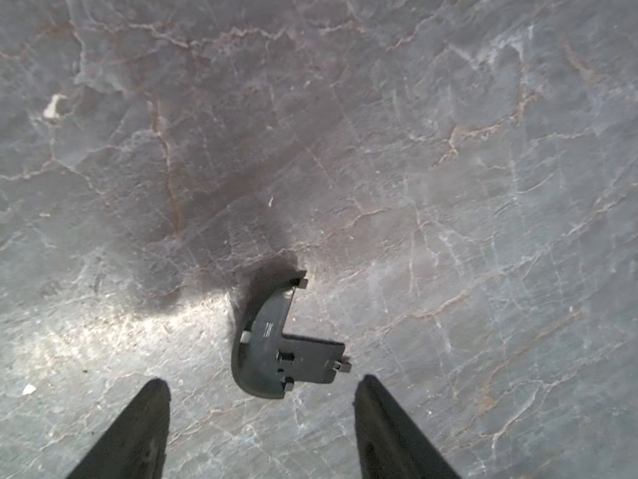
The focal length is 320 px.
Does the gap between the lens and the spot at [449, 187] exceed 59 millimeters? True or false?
True.

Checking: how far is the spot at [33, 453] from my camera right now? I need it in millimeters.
Roughly 110 millimeters.

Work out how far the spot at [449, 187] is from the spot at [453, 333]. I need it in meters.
0.068 meters

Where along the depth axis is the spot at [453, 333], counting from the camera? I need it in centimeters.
About 16.9 centimeters from the camera.

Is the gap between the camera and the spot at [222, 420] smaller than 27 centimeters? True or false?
True.

